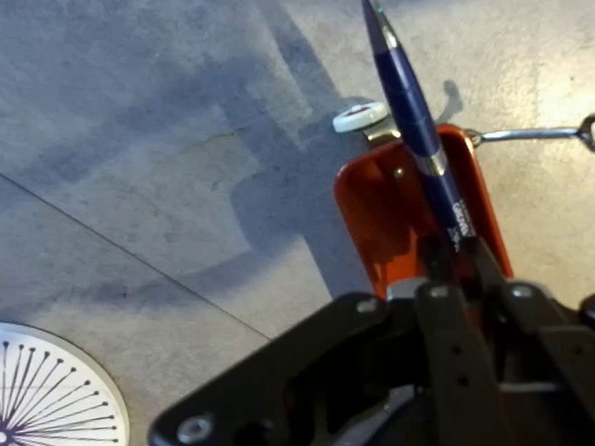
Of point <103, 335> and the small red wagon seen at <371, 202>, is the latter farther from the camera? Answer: No.
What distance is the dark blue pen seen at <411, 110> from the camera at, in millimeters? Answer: Around 150 mm.
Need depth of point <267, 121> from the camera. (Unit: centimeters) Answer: Around 20.5 cm.
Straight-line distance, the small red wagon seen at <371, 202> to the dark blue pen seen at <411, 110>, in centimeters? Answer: Around 3.5 cm.
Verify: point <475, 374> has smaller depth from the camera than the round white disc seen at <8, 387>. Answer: Yes.
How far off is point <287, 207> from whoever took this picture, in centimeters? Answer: Around 21.5 cm.
